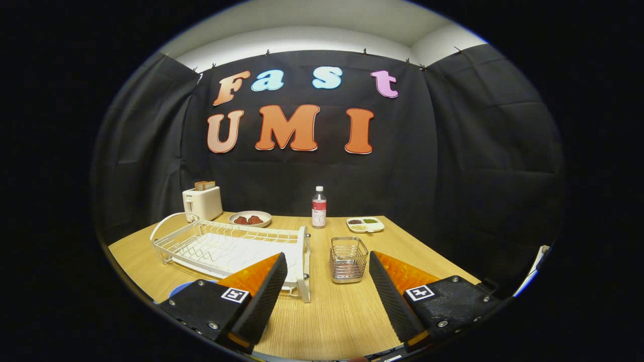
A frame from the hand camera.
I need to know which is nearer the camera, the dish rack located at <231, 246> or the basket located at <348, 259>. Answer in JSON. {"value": "basket"}
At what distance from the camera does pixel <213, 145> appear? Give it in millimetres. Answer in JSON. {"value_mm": 827}
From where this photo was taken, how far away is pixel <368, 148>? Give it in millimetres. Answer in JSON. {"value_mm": 864}
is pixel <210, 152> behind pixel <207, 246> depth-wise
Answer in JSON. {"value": true}
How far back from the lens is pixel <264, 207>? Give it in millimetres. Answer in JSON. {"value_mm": 887}
